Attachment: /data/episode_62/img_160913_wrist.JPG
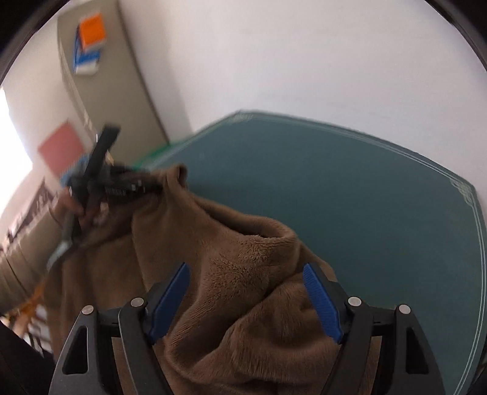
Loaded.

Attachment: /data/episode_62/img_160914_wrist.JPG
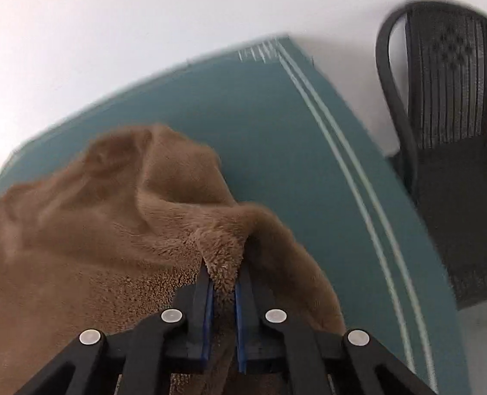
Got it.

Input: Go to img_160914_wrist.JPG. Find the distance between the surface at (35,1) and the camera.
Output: ~0.295 m
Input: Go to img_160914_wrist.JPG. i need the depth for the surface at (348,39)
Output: ~0.445 m
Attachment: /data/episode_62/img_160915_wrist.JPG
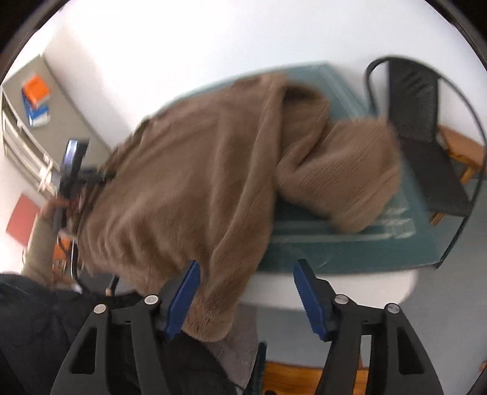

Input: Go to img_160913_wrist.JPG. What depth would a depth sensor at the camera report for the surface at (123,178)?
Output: ~0.198 m
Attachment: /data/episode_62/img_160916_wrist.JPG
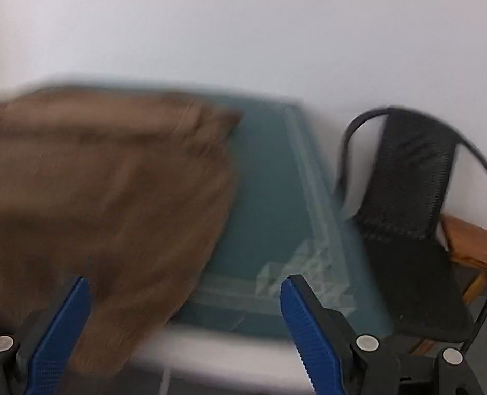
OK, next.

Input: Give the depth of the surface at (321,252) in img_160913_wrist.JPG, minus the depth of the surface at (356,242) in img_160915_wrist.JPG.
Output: 0.066 m
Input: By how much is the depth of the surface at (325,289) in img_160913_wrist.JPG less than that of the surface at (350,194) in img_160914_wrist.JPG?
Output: 0.116 m
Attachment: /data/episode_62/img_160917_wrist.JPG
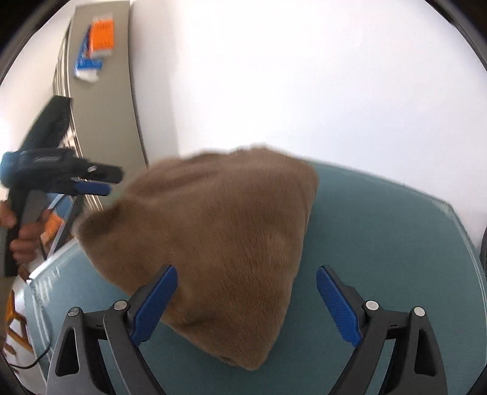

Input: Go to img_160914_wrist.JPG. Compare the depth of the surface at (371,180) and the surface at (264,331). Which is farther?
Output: The surface at (371,180)
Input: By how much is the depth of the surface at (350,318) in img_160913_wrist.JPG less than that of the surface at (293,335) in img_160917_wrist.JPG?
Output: 0.133 m
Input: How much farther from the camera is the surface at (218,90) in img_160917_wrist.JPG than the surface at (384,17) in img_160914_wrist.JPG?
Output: 0.201 m
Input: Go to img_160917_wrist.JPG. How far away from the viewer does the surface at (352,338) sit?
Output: ~0.057 m
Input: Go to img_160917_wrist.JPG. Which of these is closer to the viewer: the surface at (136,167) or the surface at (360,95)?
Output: The surface at (360,95)
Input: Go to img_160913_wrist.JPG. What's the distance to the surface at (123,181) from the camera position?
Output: ~0.196 m
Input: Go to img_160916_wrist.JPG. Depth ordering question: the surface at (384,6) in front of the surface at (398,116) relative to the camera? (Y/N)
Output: Y
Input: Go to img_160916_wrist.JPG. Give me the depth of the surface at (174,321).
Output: ~0.208 m
